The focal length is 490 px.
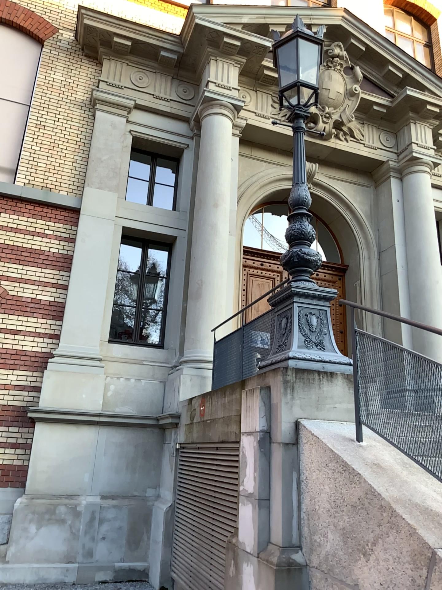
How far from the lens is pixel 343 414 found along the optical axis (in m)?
3.67

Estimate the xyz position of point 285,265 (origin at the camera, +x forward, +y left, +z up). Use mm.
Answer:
(4547, -609, 220)

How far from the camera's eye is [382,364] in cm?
328

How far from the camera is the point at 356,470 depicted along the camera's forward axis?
2.89m

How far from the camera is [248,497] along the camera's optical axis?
3529 millimetres

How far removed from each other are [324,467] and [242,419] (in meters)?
0.87

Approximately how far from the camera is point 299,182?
474 centimetres

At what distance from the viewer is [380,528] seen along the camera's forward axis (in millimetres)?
2584

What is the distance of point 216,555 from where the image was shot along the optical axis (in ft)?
14.8

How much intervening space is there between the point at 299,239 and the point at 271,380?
1378mm

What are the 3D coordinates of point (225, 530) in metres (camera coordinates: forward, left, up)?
(4.43, -0.05, -2.19)

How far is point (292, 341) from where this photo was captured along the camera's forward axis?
13.4 ft

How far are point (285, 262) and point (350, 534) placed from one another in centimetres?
240

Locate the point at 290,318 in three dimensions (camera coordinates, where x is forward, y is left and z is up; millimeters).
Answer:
(4176, -599, -251)

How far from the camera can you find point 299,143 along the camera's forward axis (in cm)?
478
